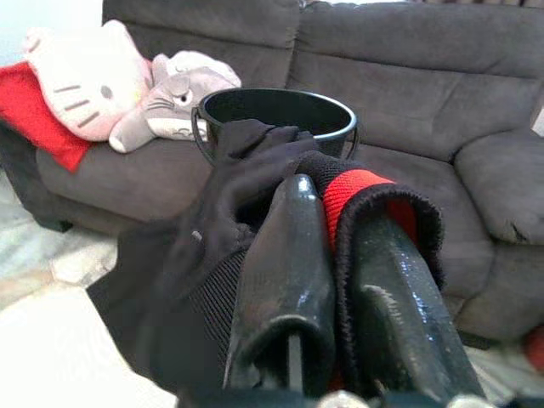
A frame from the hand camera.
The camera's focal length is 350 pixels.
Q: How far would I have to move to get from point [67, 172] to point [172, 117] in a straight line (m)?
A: 0.369
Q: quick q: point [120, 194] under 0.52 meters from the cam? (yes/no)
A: no
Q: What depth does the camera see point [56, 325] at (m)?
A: 0.982
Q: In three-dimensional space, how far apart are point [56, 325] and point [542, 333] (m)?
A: 1.353
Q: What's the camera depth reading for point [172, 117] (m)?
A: 1.024
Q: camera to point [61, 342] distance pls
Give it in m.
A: 0.940
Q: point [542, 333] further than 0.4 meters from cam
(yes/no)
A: yes
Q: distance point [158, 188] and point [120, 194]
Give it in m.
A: 0.135
